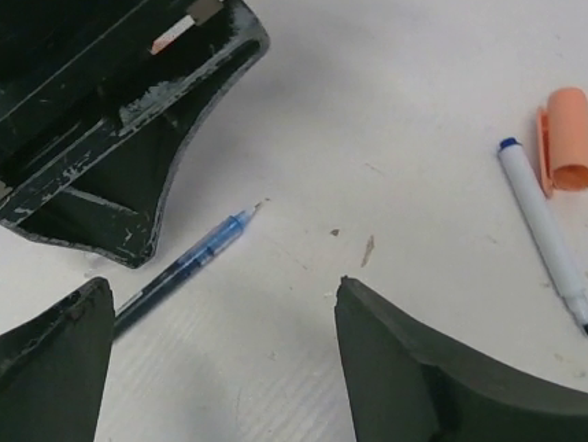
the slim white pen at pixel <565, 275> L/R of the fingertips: Right
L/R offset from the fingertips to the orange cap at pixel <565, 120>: Right 14 centimeters
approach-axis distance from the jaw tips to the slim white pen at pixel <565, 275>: 4 centimeters
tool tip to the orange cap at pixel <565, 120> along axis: 9 centimeters
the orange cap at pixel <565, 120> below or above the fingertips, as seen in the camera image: Above
